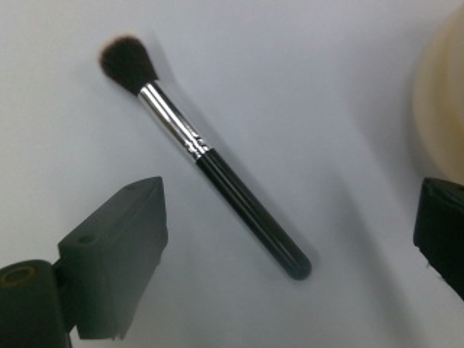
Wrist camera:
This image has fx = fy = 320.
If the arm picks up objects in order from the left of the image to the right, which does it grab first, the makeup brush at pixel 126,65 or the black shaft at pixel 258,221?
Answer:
The makeup brush.
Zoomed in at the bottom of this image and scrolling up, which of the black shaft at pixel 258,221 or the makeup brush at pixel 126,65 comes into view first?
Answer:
The black shaft.
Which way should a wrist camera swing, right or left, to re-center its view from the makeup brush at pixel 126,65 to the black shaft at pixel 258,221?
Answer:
Right.
